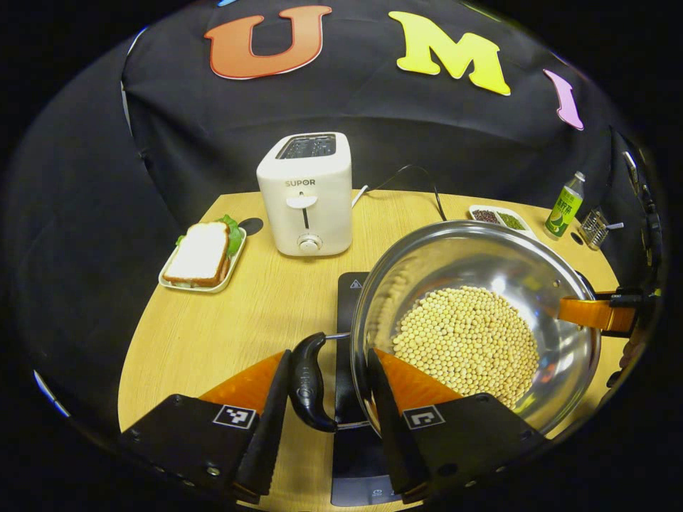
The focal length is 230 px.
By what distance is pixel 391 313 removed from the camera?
0.616ft

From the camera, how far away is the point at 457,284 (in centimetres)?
22.0

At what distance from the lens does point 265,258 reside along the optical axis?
1.088 feet

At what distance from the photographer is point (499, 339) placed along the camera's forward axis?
0.17 meters

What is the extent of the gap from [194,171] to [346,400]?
0.63 m

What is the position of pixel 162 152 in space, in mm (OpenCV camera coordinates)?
(-454, -305, 386)

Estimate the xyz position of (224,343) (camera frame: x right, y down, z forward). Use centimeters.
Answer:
(-13.8, 11.7, 22.5)

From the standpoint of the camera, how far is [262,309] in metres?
0.26

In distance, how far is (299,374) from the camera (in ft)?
0.35

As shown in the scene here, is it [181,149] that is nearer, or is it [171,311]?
[171,311]

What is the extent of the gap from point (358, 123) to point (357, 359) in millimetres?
526

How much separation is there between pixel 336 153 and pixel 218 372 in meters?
0.33

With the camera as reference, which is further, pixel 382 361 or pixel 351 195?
pixel 351 195

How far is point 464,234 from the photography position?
199mm

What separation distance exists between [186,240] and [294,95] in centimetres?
40.2

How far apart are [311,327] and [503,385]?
8.60 inches

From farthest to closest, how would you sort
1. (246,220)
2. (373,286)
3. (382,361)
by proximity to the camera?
(246,220) → (373,286) → (382,361)

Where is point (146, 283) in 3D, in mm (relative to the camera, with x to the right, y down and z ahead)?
(-520, 80, 436)

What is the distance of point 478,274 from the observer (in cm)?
21.8

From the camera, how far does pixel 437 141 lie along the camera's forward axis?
18.67 inches

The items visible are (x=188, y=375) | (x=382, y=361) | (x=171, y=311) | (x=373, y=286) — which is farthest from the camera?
(x=171, y=311)

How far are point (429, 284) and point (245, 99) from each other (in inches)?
21.17
